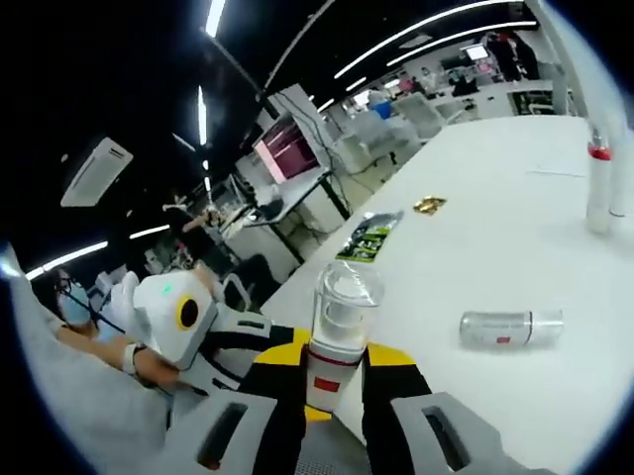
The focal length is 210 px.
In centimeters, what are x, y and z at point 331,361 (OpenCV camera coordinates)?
(0.1, 5.7, 9.4)

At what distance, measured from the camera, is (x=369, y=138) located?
2.407 metres

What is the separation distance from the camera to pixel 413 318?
0.818ft

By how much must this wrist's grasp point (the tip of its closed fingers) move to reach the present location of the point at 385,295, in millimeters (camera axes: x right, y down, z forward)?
(74, 18, 181)

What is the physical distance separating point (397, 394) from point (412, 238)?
1.138ft

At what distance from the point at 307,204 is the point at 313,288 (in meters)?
1.611

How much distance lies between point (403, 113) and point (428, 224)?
1817 millimetres

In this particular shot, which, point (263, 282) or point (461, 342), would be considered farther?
point (263, 282)

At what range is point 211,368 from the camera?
13.3cm

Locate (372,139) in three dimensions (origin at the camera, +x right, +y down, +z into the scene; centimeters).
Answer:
(55.2, -140.0, 240.2)

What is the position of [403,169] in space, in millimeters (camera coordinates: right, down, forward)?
(256, -272, 663)

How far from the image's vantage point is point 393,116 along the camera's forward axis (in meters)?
2.198

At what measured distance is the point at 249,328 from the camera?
17.7cm

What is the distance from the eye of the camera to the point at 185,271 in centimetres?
13.6

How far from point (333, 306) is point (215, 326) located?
14.5 centimetres

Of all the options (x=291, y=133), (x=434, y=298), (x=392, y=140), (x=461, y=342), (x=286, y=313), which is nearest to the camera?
(x=461, y=342)

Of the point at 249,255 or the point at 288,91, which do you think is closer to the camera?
the point at 249,255

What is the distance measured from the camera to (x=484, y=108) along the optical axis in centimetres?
129.1

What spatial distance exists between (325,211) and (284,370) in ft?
6.545

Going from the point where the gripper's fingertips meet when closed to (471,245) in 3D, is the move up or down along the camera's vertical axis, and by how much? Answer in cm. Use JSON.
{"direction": "up", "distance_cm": 5.8}

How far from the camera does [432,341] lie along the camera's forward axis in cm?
20.8

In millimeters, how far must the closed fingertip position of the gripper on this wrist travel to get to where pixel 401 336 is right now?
148

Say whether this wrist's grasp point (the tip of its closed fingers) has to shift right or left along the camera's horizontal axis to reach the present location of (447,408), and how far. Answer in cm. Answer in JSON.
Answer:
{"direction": "right", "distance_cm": 2.6}

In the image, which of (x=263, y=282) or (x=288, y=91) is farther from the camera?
(x=288, y=91)

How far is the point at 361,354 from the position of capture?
0.093 meters

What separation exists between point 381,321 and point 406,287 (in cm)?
6.4

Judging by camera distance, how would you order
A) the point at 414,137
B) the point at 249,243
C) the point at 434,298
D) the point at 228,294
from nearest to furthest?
the point at 434,298 → the point at 228,294 → the point at 249,243 → the point at 414,137
